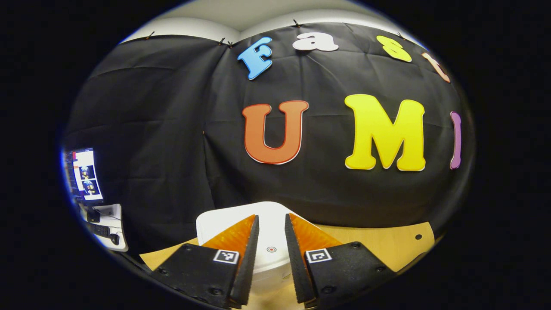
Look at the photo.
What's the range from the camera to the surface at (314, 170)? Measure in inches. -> 19.5 inches
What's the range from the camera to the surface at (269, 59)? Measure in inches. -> 20.5 inches
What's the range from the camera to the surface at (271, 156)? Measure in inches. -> 22.3 inches
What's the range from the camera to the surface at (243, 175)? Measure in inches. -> 25.3 inches
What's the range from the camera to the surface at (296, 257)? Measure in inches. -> 2.5 inches
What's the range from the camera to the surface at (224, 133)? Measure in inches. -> 25.8 inches
